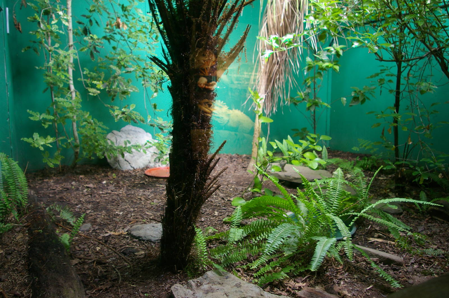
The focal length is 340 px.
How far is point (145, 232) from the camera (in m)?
1.85
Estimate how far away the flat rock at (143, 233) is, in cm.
188.0
